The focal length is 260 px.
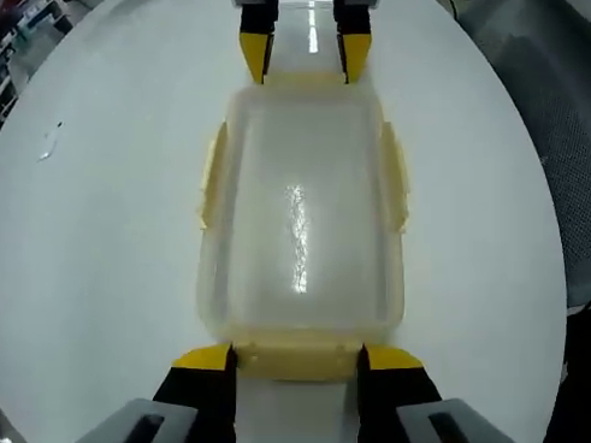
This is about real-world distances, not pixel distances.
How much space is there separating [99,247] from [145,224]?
2.25 inches

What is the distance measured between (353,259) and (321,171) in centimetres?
5.6

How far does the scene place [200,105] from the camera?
0.661 feet

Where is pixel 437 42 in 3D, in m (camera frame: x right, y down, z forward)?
(0.162, -0.213, 0.210)

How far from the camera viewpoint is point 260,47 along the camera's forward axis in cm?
14.9

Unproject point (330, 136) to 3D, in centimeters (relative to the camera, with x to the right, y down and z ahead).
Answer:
(2.3, -5.6, 16.2)

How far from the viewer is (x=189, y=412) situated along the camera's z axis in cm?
5.6

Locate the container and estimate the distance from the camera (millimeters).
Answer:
(300, 224), 144 millimeters

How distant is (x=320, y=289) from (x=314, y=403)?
0.072 metres

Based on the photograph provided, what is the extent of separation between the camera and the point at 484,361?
0.378 feet

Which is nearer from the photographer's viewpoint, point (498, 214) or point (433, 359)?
point (433, 359)

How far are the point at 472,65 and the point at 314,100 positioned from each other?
0.206m

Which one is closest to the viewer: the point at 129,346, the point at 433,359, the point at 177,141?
the point at 433,359

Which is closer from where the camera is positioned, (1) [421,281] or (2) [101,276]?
(1) [421,281]

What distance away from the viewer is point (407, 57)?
201mm

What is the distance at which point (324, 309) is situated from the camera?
12.8 cm

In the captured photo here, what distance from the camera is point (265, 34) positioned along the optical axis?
0.465 feet

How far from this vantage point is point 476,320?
0.411 ft

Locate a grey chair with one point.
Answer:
[580,116]

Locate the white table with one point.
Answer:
(87, 236)
